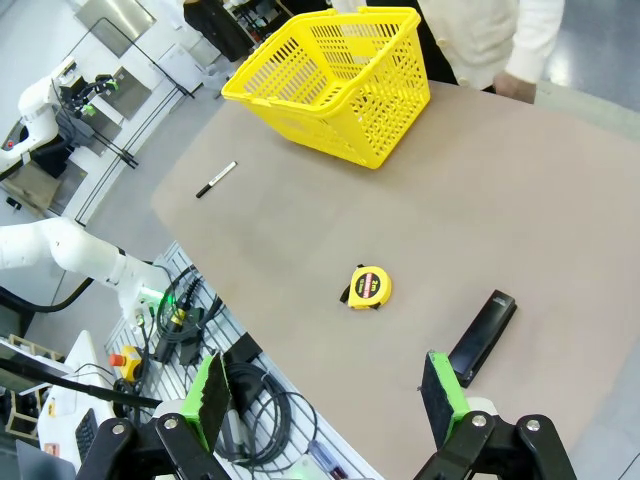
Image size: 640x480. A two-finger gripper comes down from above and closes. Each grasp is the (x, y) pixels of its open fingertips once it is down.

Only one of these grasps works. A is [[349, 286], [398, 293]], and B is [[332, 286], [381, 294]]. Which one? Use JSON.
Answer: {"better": "A", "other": "finger_hits_object"}

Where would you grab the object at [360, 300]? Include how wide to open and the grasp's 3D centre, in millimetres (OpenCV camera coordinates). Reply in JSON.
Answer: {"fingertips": [[350, 313], [391, 268]], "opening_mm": 87, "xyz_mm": [74, 62, 515]}

